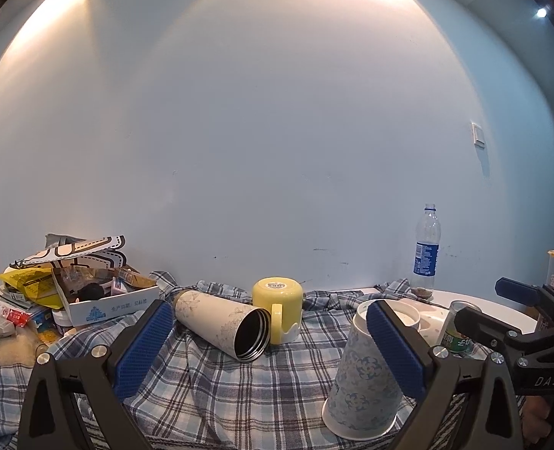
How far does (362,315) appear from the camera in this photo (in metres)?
0.153

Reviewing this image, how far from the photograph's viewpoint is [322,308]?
18.22 inches

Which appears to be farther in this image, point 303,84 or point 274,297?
point 303,84

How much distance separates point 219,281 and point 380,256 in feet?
1.413

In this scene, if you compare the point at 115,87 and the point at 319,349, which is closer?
the point at 319,349

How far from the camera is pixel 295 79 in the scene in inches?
20.42

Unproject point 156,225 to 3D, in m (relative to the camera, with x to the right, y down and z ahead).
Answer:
(-0.286, 0.001, 0.507)

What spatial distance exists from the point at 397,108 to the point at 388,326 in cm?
68.9

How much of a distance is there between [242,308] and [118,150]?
49.6 centimetres

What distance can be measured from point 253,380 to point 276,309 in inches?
4.27

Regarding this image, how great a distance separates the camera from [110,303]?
0.940 ft

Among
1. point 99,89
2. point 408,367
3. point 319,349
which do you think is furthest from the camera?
point 99,89

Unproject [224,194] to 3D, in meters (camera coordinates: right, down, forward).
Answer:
(-0.119, -0.071, 0.525)

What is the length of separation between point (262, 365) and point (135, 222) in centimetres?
44.0

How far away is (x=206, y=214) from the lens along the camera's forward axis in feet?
1.715

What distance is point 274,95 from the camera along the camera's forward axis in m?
0.516

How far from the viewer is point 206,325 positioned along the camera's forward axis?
0.298 m

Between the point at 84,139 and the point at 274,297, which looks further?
the point at 84,139

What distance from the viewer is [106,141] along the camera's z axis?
1.519ft

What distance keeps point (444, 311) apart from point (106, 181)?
2.446 feet

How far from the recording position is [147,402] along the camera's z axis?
0.562 feet

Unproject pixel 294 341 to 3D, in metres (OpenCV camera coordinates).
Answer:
(0.030, 0.189, 0.349)

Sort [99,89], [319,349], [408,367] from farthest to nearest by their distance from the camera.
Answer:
[99,89] > [319,349] > [408,367]
